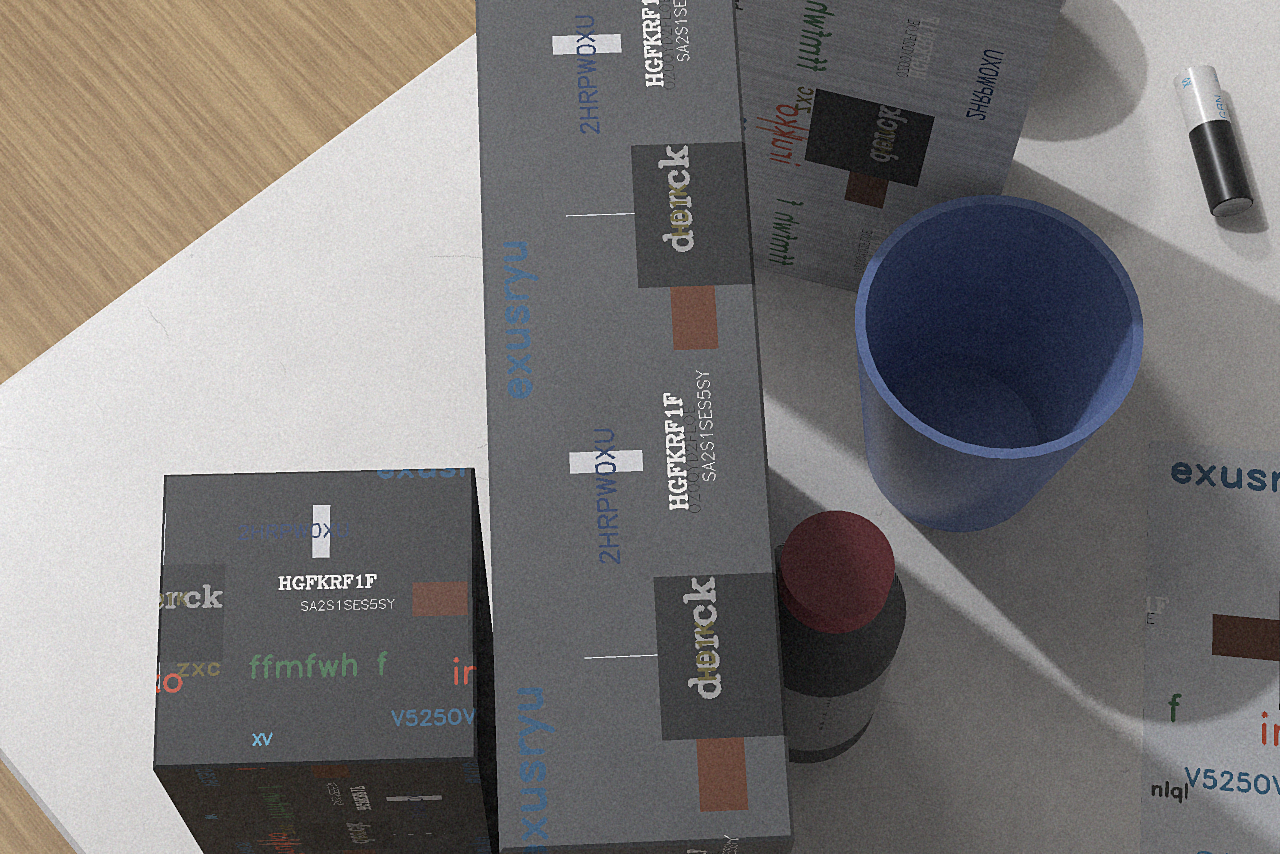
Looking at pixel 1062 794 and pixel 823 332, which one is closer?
pixel 1062 794

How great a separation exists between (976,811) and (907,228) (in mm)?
177

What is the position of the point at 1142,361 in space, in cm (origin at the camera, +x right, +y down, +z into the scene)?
(16.2, -2.1, 84.5)

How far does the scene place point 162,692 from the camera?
588 mm

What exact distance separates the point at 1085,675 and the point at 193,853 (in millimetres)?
275

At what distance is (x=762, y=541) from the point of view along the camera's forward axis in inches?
20.47

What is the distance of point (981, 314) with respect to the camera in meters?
0.810

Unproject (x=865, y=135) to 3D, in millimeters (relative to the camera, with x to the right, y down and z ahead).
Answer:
(65, -84, 756)

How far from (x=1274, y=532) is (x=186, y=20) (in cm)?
93.7

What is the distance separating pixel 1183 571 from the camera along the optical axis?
818mm

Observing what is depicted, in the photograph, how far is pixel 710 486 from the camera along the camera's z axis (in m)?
0.524

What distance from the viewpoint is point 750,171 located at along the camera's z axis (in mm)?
795

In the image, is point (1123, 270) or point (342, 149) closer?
point (1123, 270)

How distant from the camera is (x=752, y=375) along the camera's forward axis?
0.533 m

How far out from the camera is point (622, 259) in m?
0.543

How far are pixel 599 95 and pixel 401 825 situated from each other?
0.192m

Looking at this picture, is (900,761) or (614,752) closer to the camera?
(614,752)
